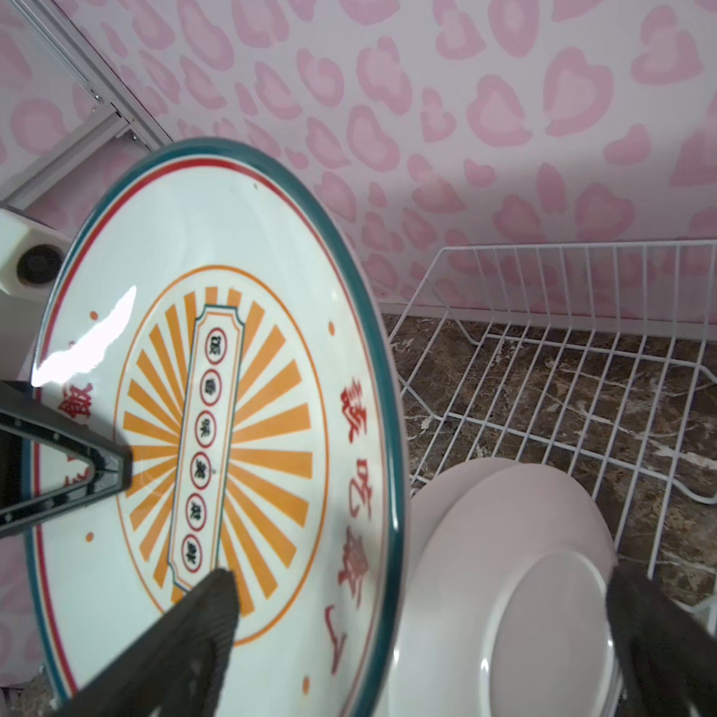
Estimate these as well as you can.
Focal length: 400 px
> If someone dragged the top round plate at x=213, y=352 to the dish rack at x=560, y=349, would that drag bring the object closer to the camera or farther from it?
farther
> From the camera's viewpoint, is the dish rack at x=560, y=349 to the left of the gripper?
no
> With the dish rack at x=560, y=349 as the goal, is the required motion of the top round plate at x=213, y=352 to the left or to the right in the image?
right
